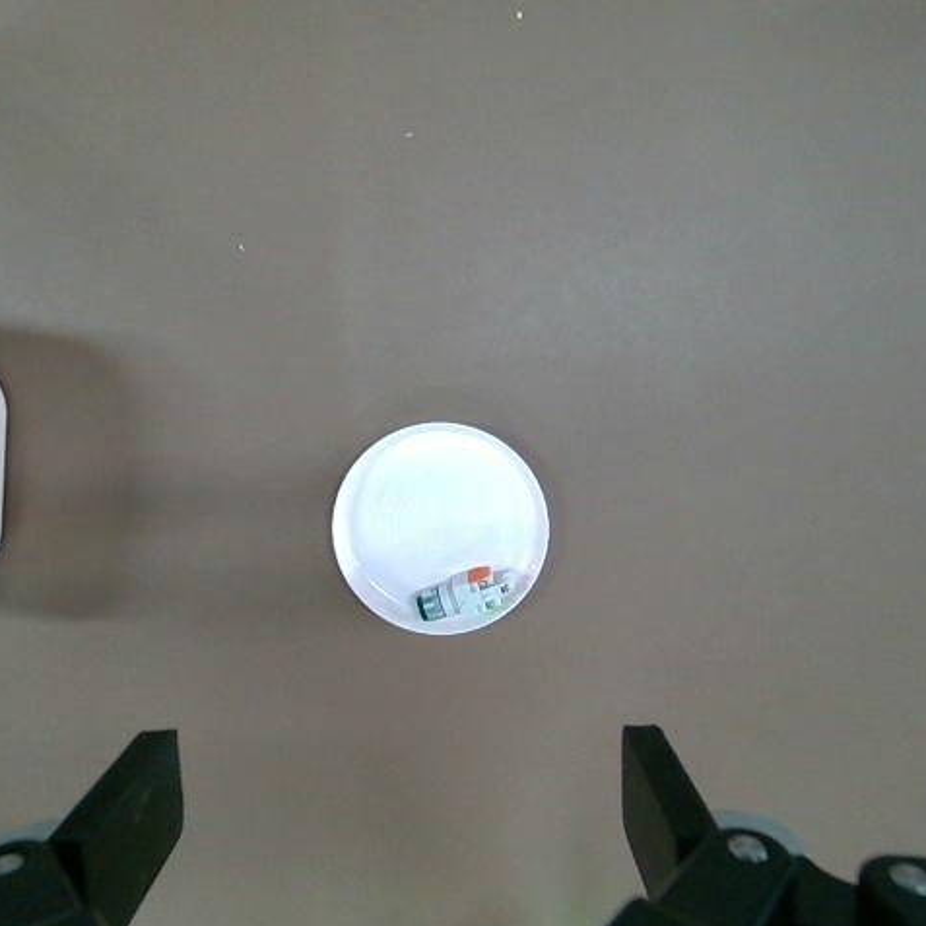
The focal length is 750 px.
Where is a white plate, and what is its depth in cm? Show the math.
Location: (439, 499)
Edges: (332, 529), (548, 529)
Apparent span = 548 - 332 = 216 px
Physical span ≈ 18.5 cm
Depth = focal length × physical span / apparent span = 750 × 18.5 / 216 = 64.2 cm
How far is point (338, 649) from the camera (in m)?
0.675
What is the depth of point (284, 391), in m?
0.648
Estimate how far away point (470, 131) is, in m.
0.615
